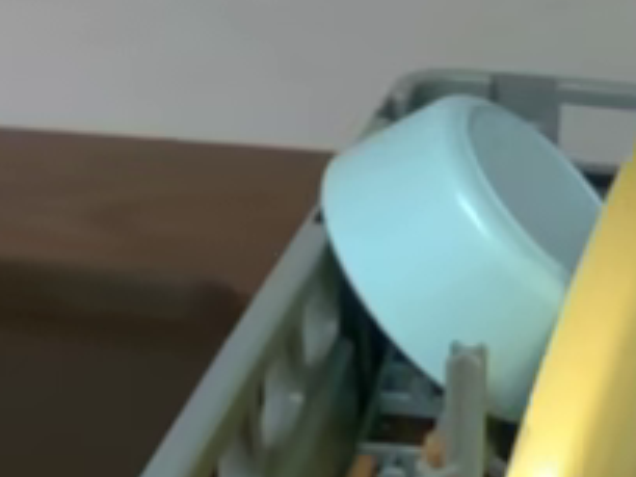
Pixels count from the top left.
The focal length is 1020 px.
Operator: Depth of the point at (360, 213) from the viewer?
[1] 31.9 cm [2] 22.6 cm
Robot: 1
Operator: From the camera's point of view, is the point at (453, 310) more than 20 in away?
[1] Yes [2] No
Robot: 2
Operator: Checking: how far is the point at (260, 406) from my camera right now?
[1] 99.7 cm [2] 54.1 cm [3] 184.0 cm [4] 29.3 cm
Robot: 4
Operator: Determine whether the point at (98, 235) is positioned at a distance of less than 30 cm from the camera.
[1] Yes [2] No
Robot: 2
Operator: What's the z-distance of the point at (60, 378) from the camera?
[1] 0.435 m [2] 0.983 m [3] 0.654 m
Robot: 1
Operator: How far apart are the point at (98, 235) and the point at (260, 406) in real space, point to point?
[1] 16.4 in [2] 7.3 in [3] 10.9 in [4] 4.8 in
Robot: 3
